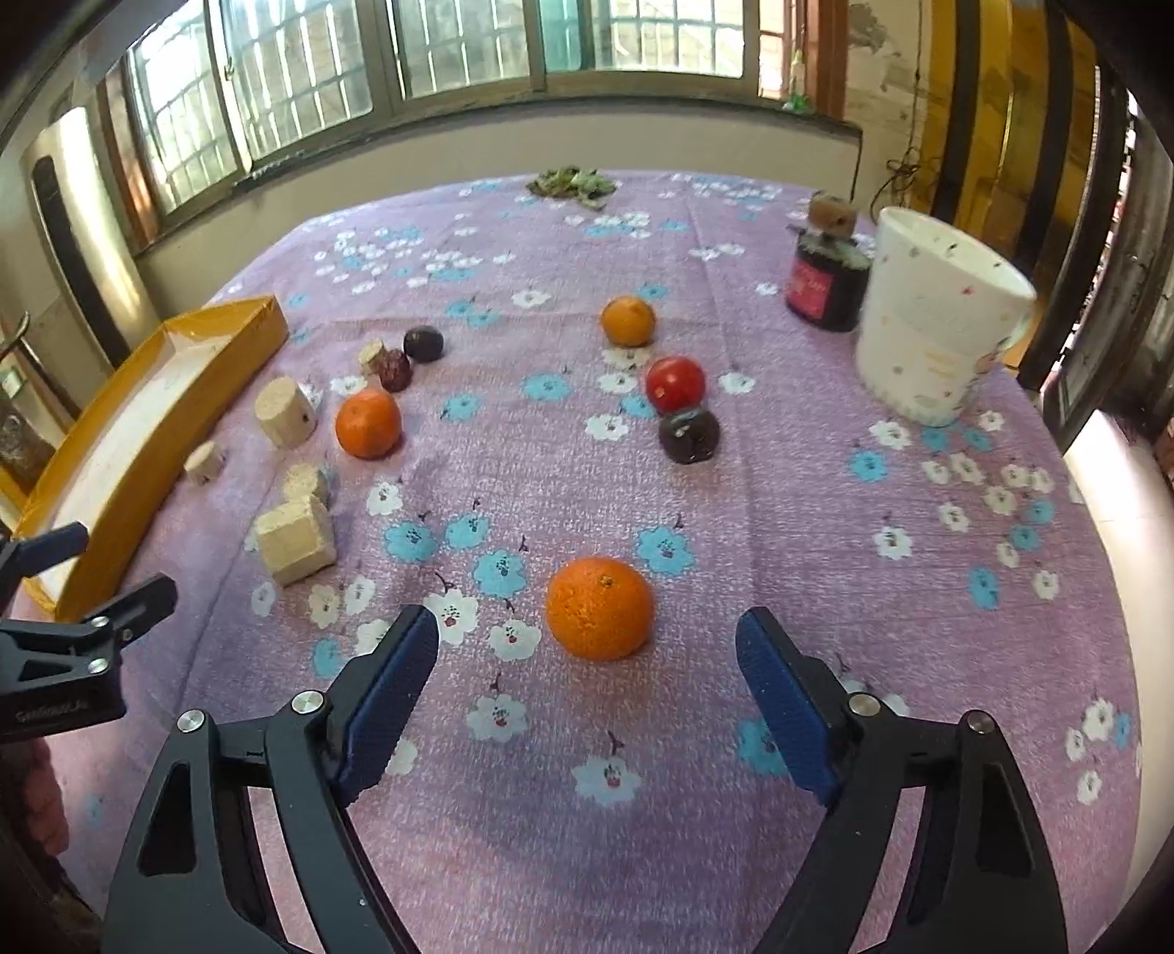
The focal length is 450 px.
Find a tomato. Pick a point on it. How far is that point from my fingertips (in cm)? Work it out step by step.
Where the fingertips would meet: at (586, 614), depth ≈ 12.9 cm
Tomato: at (674, 385), depth ≈ 20.2 cm
Ahead = object depth - fingertip depth = 20.2 - 12.9 = 7.3 cm
Right of the fingertips ≈ 4.1 cm
Down from the fingertips ≈ -8.5 cm
Total distance = sqrt(ahead^2 + right^2 + down^2) = sqrt(7.3^2 + 4.1^2 + (-8.5)^2) = 11.9 cm
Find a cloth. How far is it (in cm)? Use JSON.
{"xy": [556, 803], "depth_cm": 11.9}
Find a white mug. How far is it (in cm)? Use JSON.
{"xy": [943, 306], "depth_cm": 15.0}
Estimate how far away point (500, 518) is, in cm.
18.9
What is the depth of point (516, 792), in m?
0.12
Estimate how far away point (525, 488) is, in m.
0.20
